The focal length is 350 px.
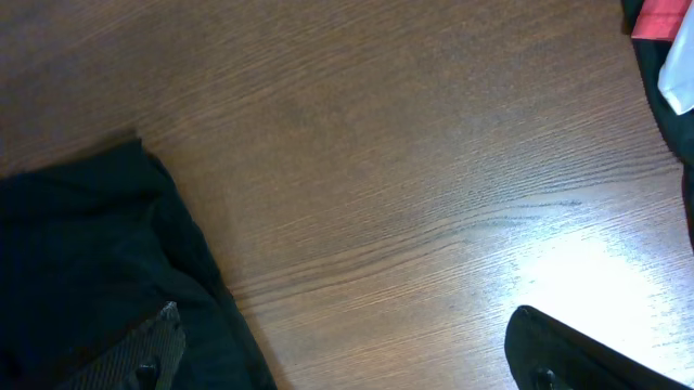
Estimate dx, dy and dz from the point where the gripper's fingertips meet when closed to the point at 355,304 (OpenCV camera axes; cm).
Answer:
(1.1, 6.7, 22.7)

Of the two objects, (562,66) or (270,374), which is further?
(270,374)

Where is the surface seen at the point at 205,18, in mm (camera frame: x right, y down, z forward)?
(-112, -142, 283)

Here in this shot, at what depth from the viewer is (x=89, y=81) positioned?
299 millimetres

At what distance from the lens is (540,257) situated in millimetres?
301

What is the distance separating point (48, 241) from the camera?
0.323 m

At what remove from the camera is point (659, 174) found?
0.282 metres

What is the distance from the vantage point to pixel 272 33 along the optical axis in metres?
0.282

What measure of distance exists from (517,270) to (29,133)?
0.449 m

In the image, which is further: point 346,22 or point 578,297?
point 578,297

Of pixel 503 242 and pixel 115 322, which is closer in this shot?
pixel 503 242

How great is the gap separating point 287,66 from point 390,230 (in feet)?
0.531

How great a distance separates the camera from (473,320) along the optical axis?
0.316 m

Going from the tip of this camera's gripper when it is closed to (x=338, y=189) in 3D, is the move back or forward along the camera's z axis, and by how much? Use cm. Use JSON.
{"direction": "forward", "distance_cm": 20.7}

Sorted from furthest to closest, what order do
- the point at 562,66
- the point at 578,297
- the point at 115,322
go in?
the point at 115,322 > the point at 578,297 > the point at 562,66

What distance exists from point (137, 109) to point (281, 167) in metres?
0.134

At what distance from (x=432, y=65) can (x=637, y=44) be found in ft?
0.505

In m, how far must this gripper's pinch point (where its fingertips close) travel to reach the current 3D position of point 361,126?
0.217

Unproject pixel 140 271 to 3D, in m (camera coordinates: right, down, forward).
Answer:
(-0.187, 0.072, 0.322)

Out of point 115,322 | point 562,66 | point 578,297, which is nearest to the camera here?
point 562,66

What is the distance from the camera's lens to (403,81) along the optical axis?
28.2 cm

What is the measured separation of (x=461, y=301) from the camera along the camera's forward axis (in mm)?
314

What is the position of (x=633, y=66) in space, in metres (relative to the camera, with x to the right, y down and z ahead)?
(0.224, -0.098, 0.269)

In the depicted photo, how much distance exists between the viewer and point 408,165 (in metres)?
0.294

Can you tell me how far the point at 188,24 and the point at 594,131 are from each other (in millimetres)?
340

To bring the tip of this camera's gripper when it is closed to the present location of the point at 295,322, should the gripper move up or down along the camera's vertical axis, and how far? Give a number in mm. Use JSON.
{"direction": "down", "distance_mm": 86}

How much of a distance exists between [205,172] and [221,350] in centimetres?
16.9
